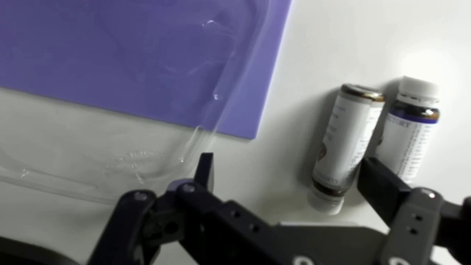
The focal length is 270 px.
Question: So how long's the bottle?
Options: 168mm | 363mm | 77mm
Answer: 77mm

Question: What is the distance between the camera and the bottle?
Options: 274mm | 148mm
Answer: 148mm

